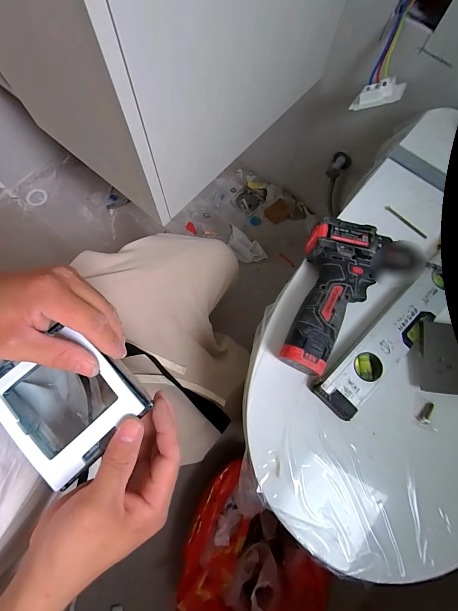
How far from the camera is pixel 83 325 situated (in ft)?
0.76

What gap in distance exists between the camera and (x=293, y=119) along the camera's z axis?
27.97 inches

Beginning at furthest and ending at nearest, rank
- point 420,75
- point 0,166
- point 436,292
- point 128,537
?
point 0,166, point 420,75, point 436,292, point 128,537

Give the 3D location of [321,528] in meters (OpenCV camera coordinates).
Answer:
(0.100, 0.240, 0.302)

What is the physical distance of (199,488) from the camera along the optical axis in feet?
2.25

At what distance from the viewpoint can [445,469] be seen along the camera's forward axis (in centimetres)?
32.8

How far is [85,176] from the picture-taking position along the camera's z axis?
94.7 cm

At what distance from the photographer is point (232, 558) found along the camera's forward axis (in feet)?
1.88

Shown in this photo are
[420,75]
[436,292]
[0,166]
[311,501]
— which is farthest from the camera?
[0,166]

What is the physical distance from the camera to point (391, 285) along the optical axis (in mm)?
374

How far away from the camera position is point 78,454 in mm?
237

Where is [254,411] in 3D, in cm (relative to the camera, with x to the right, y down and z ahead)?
(3.2, 12.9, 34.1)

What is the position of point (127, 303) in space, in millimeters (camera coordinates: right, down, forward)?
(-179, -4, 494)

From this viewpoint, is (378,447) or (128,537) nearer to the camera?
(128,537)

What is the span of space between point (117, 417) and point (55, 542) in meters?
0.09

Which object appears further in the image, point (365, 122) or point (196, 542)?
point (365, 122)

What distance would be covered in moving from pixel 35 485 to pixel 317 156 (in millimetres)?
894

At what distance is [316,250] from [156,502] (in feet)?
1.01

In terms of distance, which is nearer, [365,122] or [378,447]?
[378,447]

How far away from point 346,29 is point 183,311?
2.219ft

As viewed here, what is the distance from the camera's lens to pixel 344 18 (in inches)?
22.22

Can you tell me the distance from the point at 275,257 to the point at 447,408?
2.055ft

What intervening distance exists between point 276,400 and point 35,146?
1.03m
